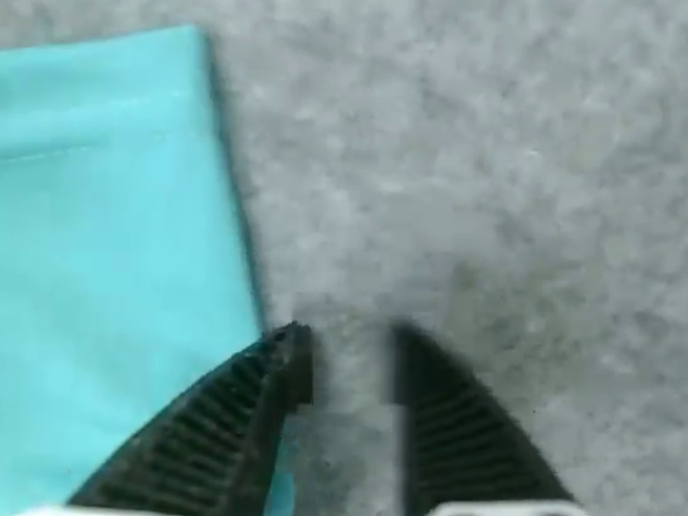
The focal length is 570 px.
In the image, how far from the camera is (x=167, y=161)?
0.107 m

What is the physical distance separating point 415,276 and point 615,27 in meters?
0.056

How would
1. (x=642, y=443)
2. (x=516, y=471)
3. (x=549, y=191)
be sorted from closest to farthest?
(x=516, y=471) → (x=549, y=191) → (x=642, y=443)

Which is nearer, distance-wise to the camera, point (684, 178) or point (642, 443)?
point (684, 178)

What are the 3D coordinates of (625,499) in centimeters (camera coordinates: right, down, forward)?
(6.8, 5.8, 13.7)

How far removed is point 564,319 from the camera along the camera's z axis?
118mm

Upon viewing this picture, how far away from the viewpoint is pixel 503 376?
0.125 meters

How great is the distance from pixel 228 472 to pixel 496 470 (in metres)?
0.041

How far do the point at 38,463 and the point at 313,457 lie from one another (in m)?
0.064

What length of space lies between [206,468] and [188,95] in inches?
2.48

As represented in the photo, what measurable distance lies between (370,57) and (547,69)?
0.100 feet

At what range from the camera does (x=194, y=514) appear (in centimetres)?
8.0

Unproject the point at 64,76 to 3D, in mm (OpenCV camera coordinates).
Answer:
(-49, -32, 102)

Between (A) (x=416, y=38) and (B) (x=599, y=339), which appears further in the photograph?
(B) (x=599, y=339)

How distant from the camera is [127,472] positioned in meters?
0.086

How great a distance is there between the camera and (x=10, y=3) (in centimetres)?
9.9

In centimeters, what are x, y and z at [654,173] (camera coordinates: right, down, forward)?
(5.7, -1.6, 10.5)

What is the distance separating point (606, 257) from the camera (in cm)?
11.2

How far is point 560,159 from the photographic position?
0.345 feet

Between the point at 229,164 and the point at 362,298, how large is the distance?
38mm

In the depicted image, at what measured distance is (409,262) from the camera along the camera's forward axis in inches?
4.51

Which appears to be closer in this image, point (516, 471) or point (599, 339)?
point (516, 471)

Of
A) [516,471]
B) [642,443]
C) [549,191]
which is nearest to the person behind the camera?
[516,471]
